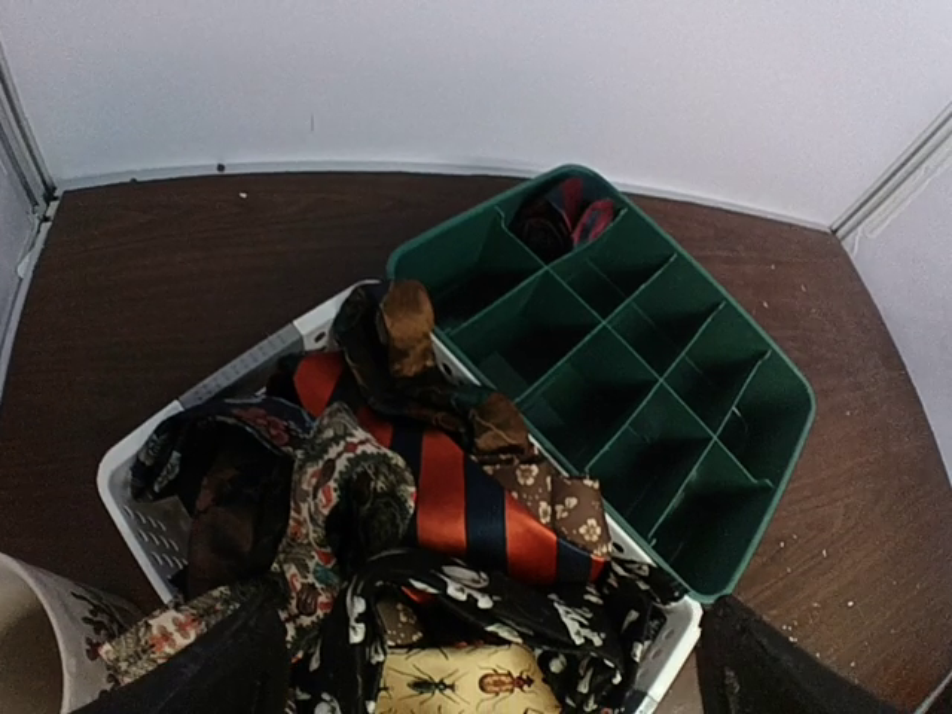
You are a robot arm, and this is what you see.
Determine which is closer to the fingertips between the white basket seen at (153, 528) and the green compartment tray seen at (649, 386).
the white basket
